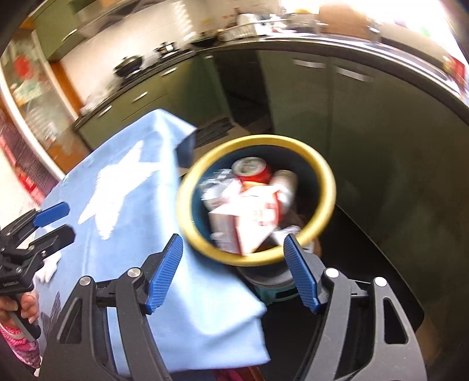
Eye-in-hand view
grip width for the red can seen at <251, 168> = 7 cm.
range to the red can seen at <251, 168> = 32 cm.
estimated depth of the cloth seen at <119, 195> = 26 cm.
